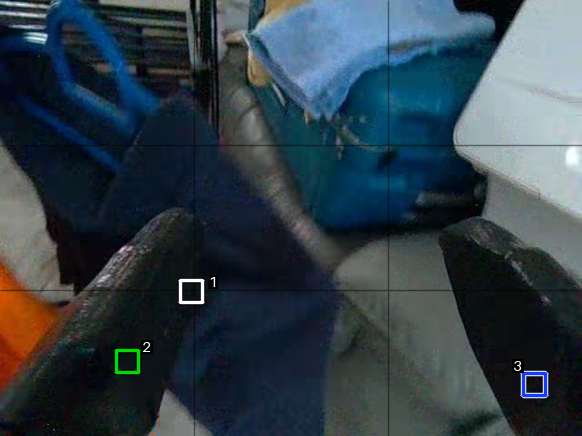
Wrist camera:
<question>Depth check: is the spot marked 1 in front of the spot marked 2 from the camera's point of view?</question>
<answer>nope</answer>
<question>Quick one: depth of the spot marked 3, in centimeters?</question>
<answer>6.7 centimetres</answer>
